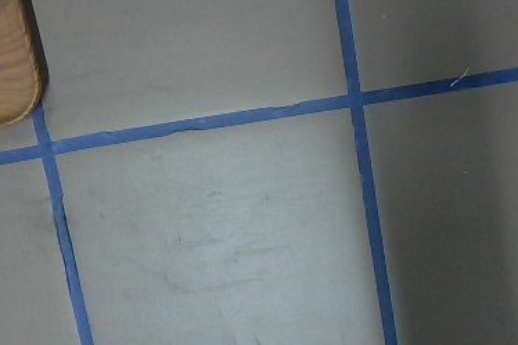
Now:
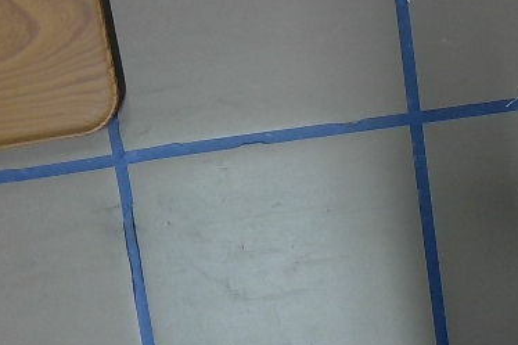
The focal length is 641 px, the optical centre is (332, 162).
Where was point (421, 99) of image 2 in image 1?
[362, 80]
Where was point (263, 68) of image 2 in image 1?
[194, 50]
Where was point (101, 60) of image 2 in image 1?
[21, 45]
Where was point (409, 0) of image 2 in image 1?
out of view
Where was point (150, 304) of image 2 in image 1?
[86, 299]
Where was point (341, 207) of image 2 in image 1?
[281, 194]
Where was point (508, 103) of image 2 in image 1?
[453, 82]
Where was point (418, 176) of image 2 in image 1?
[361, 161]
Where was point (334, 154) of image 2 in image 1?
[272, 140]
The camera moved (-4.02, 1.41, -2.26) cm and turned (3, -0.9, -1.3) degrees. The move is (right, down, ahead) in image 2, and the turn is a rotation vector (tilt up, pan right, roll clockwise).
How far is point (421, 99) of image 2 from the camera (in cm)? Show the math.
Match in image 1: (362, 80)
Lens distortion: small
Corrected for the turn = (362, 80) rotated by (-3, 0.9, 1.3) degrees = (373, 115)
Parallax in x = 373 - 421 = -48 px
Pixels from centre = 373 - 332 = 41 px
Depth = (focal length * move right - pixels from centre * move ahead) / parallax = (641 * (-4.02) - 41 * (-2.26)) / (-48) = (-2576.82 - (-92.66)) / (-48) = -2484.16 / (-48) = 51.8 cm
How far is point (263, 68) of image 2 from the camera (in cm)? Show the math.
Match in image 1: (194, 50)
Lens distortion: small
Corrected for the turn = (194, 50) rotated by (-3, 0.9, 1.3) degrees = (208, 82)
Parallax in x = 208 - 263 = -55 px
Pixels from centre = 208 - 332 = -124 px
Depth = (focal length * move right - pixels from centre * move ahead) / parallax = (641 * (-4.02) - (-124) * (-2.26)) / (-55) = (-2576.82 - 280.24) / (-55) = -2857.06 / (-55) = 51.9 cm
